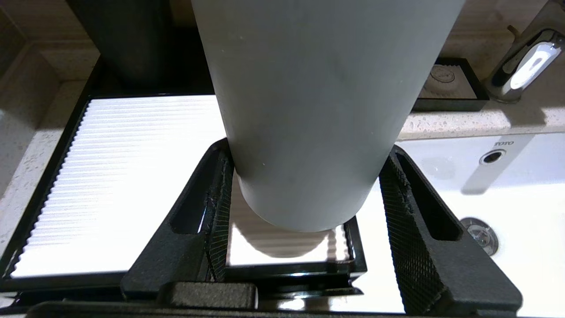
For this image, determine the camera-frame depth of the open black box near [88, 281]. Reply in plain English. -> Seen from the camera, the open black box near [88, 281] lies at a depth of 162 millimetres.
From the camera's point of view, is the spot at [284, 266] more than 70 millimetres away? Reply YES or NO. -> YES
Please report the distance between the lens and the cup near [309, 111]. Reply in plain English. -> In camera coordinates, the cup near [309, 111] has a depth of 70 millimetres.
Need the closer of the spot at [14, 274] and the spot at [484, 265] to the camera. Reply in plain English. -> Of the spot at [14, 274] and the spot at [484, 265], the one in front from the camera's view is the spot at [484, 265].
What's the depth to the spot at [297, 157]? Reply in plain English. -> From where the picture was taken, the spot at [297, 157] is about 83 millimetres away.
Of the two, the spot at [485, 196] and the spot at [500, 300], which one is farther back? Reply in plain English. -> When the spot at [485, 196] and the spot at [500, 300] are compared by camera distance, the farther is the spot at [485, 196].
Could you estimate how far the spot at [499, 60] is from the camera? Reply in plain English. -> The scene depth at the spot at [499, 60] is 355 millimetres.
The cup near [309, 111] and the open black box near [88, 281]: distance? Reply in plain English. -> The Euclidean distance from the cup near [309, 111] to the open black box near [88, 281] measures 169 millimetres.
